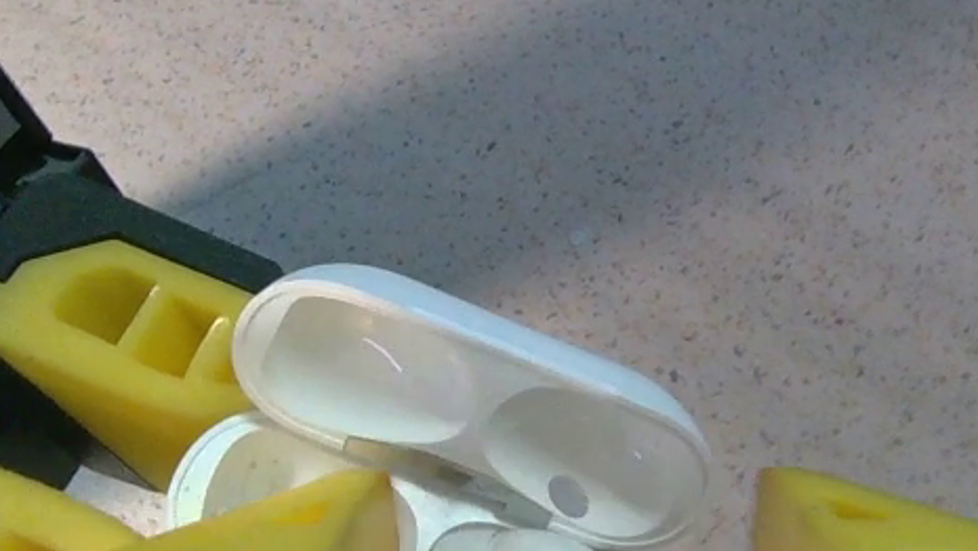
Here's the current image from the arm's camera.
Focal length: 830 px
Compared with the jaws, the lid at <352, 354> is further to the left in the image.
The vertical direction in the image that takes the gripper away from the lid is down.
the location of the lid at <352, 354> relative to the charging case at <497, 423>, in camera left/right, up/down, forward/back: 17 mm to the left, 8 mm up and 1 mm back
